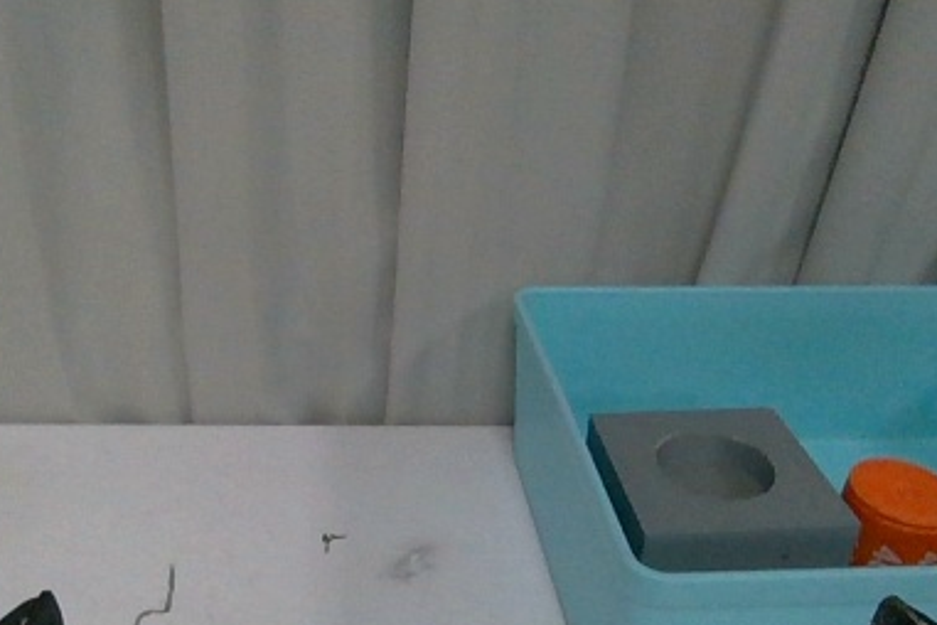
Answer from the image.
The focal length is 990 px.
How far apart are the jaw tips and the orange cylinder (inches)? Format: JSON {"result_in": 14.5}
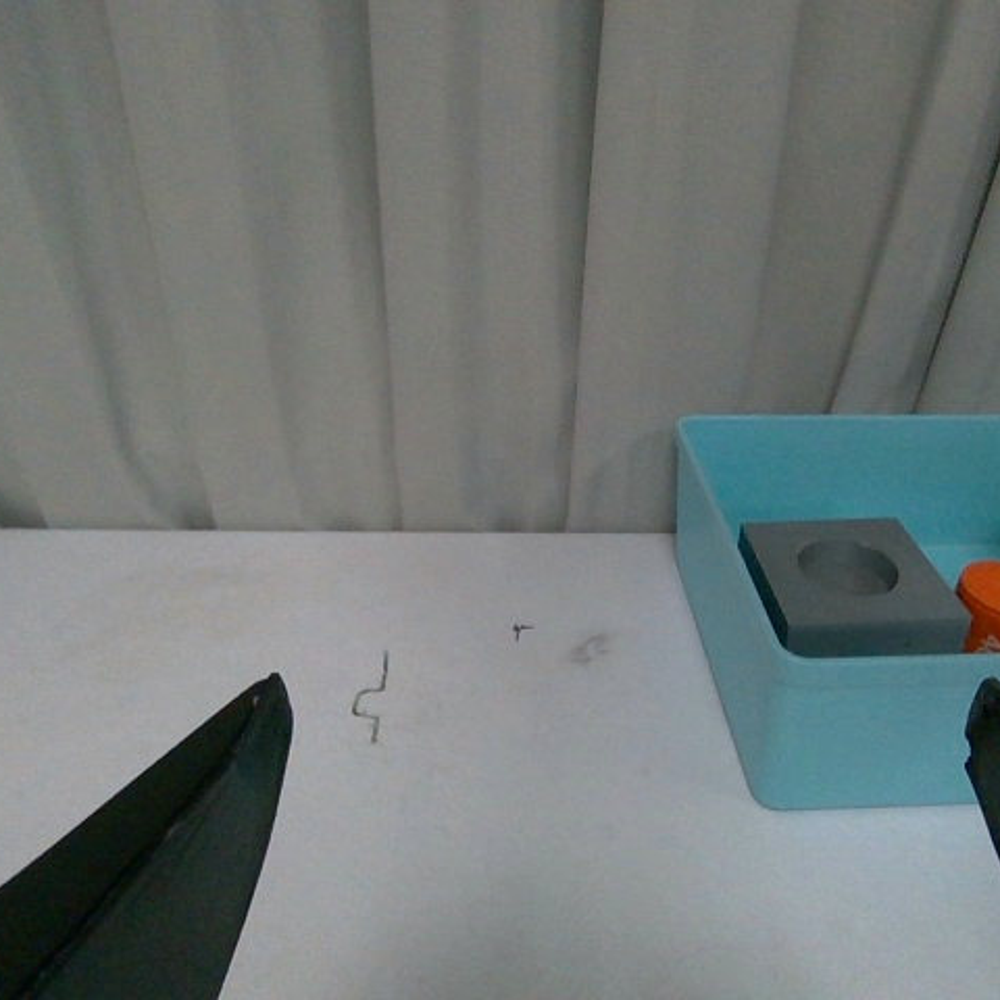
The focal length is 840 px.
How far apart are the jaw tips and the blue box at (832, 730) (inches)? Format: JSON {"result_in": 11.5}
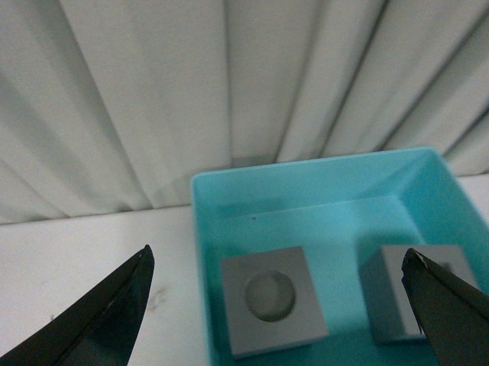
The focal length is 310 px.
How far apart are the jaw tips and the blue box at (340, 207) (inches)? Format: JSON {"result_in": 14.2}
